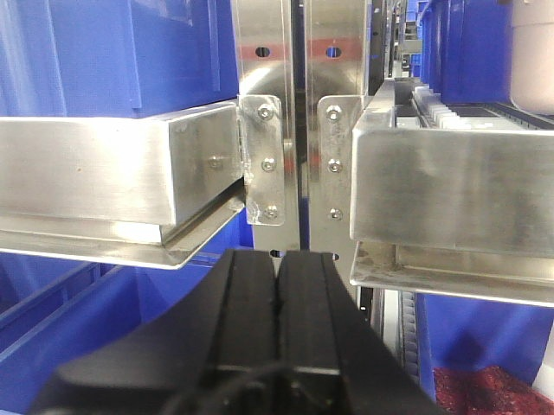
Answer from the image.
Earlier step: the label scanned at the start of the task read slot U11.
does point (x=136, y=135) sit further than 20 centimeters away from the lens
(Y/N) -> Y
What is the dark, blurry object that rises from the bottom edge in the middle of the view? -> It looks like the black two-fingered gripper that belongs to the camera's own device.
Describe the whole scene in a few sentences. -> Two shiny metal shelves or trays sit to the left and right, attached by riveted brackets to upright posts in the middle. Blue panels or bins are visible above and below them, and a dark red item lies at the lower right. A dark gripper reaches in from the bottom of the view.
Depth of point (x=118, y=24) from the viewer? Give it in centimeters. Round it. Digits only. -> 35
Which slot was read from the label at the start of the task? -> The label read slot U11.
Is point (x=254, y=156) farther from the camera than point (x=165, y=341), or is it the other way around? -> point (x=254, y=156)
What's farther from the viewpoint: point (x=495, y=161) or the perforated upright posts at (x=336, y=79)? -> perforated upright posts at (x=336, y=79)
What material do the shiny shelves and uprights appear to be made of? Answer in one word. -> Metal
